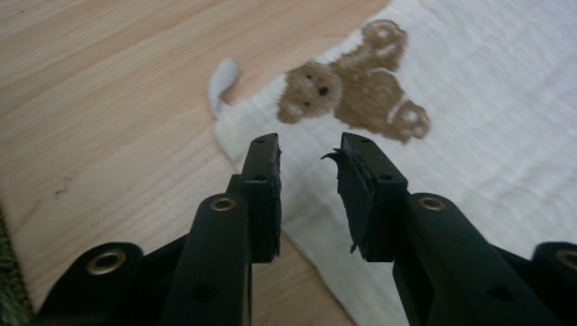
Prompt: Find the distance between the spot at (354, 27) and the camera.
Response: I'd say 6.4 inches.

Prompt: What's the as-the-crow-flies distance from the spot at (487, 103) to the spot at (354, 27)?
Response: Just about 3.1 inches.

Prompt: Need depth of the spot at (387, 76) from the camera.
Response: It's roughly 5.9 inches from the lens.

Prompt: 10 inches — is the spot at (481, 218) closer than that to the camera?
Response: Yes.

Prompt: depth of the spot at (346, 44)
Response: The camera is 6.2 inches from the spot at (346, 44).

Prompt: Estimate depth: the spot at (487, 103).
Response: The spot at (487, 103) sits about 5.7 inches away.

Prompt: What's the camera depth reading for the spot at (509, 203)?
Response: I'd say 5.0 inches.

